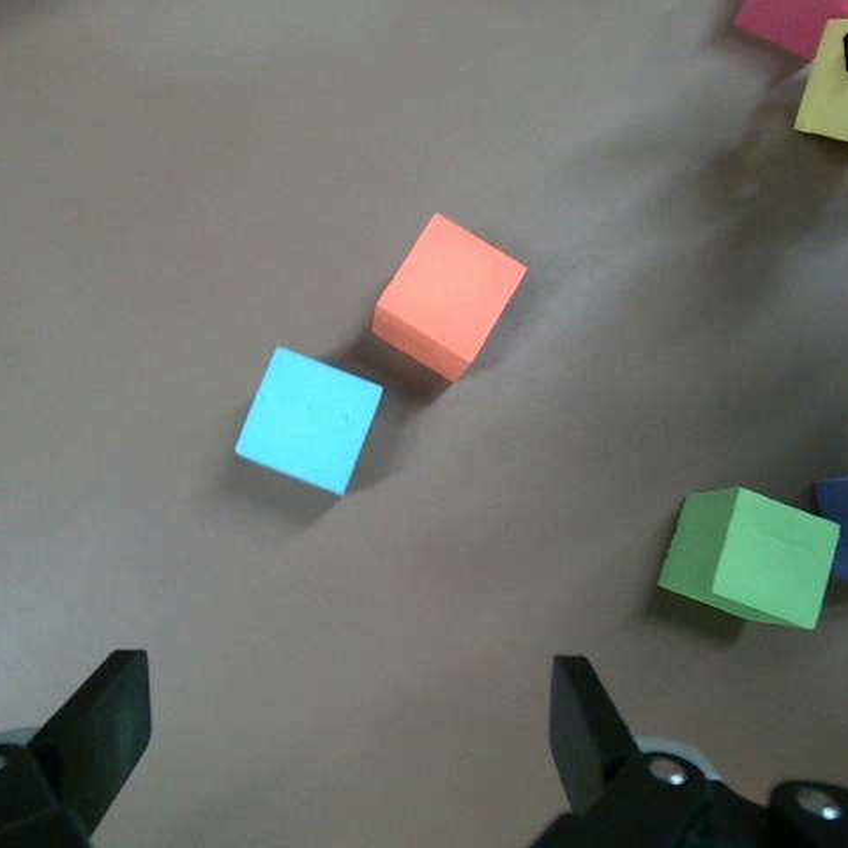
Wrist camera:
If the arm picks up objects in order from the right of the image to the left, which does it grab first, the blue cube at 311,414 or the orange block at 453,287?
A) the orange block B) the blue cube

A

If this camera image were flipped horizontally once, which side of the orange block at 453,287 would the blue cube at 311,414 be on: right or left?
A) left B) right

B

